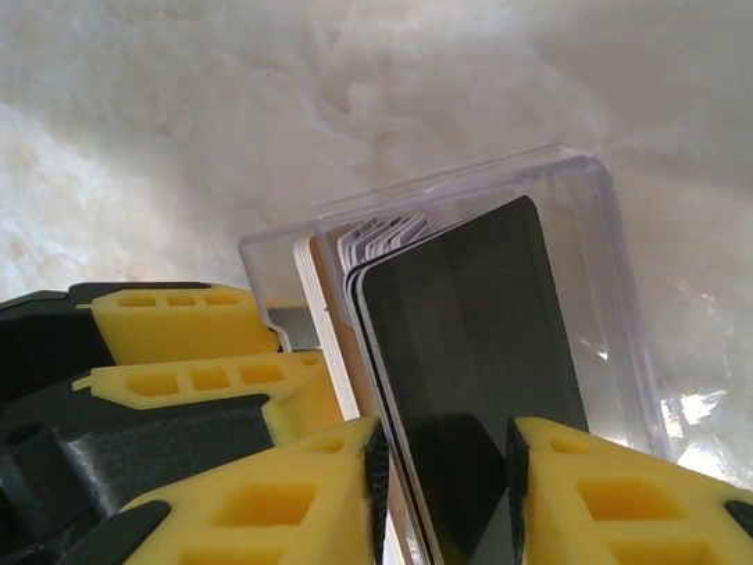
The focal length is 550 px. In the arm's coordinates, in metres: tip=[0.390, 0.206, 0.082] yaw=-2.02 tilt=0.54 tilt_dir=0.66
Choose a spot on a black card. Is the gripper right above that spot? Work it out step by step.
Black card: pixel (473, 328)
Spot straight below the gripper: (448, 444)
Offset right in the image ~ -0.002 m
Offset up in the image ~ 0.016 m
Image right, in the arm's axes = (cos(yaw), sin(yaw)) = (cos(-2.02), sin(-2.02)) = (-0.434, -0.901)
Image up, in the arm's axes = (-sin(yaw), cos(yaw)) = (0.901, -0.434)
Move = offset right * image right + offset up * image up = -0.002 * (-0.434, -0.901) + 0.016 * (0.901, -0.434) = (0.015, -0.005) m
New position = tip + move = (0.390, 0.206) + (0.015, -0.005) = (0.405, 0.201) m
Length of the move = sqrt(0.015**2 + (-0.005)**2) = 0.016 m
Lined up (within 0.02 m)? 0.016 < 0.02, so yes
